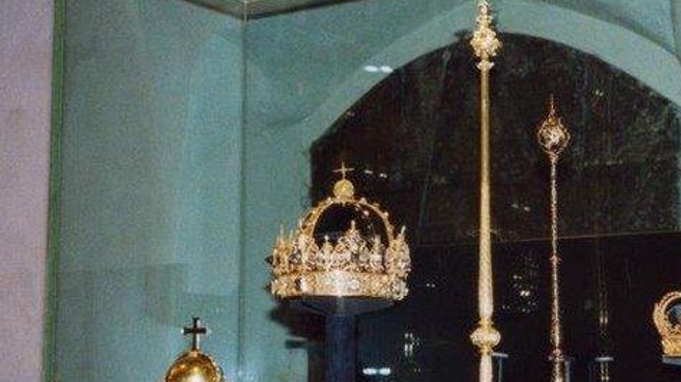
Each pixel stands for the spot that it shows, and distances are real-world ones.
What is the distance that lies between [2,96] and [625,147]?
5029 millimetres

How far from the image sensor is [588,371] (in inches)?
140

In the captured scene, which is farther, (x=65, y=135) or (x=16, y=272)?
(x=16, y=272)

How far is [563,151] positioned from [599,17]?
0.43 metres

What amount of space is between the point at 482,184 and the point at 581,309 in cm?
48

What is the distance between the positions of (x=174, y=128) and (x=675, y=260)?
1.64 m

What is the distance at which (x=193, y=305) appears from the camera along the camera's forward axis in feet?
12.8

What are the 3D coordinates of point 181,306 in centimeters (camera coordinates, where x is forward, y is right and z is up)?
(386, -49, -36)

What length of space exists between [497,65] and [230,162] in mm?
958

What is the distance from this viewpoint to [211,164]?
4077mm

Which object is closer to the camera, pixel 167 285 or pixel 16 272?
pixel 167 285

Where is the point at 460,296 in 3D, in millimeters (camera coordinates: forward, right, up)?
(3757, 371, -327)

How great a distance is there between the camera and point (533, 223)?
3.80 m

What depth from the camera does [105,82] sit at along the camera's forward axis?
12.6 feet

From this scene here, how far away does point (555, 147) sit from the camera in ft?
12.5

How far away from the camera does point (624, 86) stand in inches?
142

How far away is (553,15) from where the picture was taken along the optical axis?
149 inches

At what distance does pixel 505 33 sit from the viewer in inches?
151

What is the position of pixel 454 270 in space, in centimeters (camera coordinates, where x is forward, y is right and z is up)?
(381, 36, -25)

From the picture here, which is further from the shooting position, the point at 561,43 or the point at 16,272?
the point at 16,272

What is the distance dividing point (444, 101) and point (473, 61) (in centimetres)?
17
